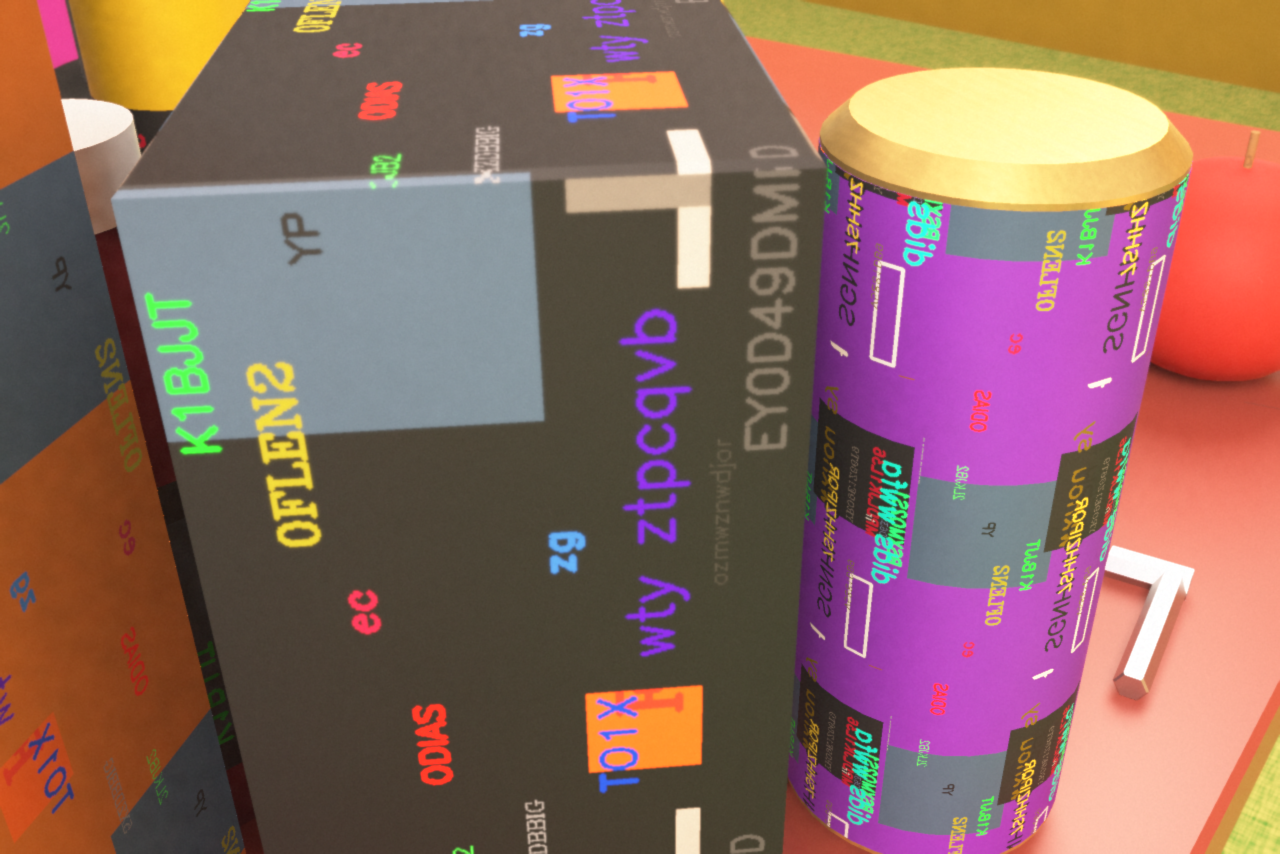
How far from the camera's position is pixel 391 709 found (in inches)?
5.30

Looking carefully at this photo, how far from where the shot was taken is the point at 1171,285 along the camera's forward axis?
0.363m

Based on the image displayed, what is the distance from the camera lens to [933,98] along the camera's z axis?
0.639ft

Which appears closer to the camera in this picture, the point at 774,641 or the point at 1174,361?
the point at 774,641

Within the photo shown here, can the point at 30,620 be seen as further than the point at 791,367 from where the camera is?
Yes

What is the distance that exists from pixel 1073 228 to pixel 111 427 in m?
0.125

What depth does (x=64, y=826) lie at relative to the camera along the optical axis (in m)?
0.160

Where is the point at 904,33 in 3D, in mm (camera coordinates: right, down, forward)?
(803, -1194, 3945)

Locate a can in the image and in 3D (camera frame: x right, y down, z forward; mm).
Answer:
(969, 440), at (48, 2, 188)

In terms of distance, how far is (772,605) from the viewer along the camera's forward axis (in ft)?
0.434

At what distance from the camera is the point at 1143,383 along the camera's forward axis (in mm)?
197

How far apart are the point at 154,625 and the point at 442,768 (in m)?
0.056

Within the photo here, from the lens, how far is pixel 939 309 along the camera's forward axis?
0.179m

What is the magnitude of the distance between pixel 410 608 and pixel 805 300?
49 millimetres

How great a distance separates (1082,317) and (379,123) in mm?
104

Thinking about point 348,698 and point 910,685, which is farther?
point 910,685

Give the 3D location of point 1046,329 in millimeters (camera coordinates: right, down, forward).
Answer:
(56, -13, 178)

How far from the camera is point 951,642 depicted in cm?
20.7
